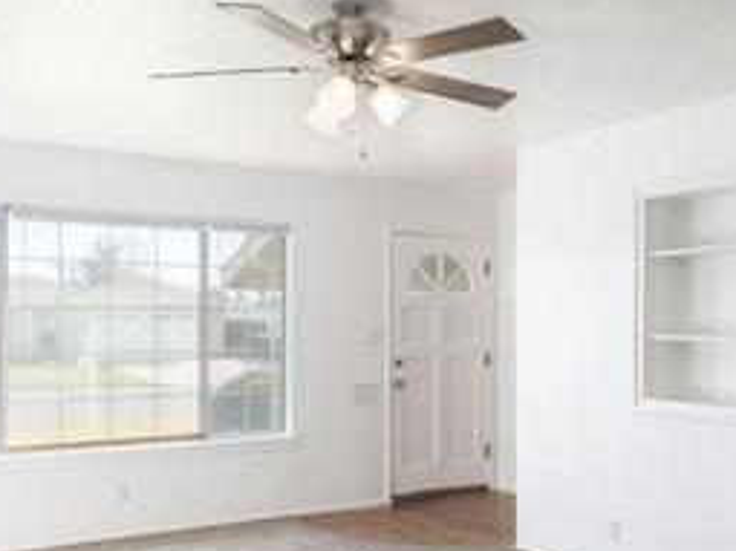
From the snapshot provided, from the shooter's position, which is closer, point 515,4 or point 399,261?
point 515,4

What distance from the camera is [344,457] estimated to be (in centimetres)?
632

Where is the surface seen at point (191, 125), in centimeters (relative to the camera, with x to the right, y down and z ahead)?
(-91, -78, 474)

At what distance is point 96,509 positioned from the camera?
5.44m

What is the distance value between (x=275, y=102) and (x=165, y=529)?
2.96 metres

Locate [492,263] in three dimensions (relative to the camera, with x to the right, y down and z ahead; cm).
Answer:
(102, -8, 706)

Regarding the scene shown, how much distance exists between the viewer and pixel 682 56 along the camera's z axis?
11.3 feet

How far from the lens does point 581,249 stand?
4.81 m

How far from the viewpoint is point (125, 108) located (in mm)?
4399

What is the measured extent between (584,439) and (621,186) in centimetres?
139

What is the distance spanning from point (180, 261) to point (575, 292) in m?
2.61

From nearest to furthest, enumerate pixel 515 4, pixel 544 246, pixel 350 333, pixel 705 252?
pixel 515 4
pixel 705 252
pixel 544 246
pixel 350 333

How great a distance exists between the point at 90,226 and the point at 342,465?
238cm

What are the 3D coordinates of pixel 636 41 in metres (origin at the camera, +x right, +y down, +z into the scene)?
(1.01, -0.86, 3.26)

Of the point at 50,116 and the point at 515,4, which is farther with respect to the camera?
the point at 50,116

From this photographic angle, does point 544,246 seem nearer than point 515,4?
No

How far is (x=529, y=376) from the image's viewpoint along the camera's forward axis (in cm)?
511

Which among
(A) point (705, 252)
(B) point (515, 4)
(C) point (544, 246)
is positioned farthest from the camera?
(C) point (544, 246)

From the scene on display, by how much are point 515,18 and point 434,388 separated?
4.09 metres

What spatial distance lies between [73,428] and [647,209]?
3632 mm

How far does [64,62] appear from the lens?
12.0 feet

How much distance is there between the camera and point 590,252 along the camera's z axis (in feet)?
15.6

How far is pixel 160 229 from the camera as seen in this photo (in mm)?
5798
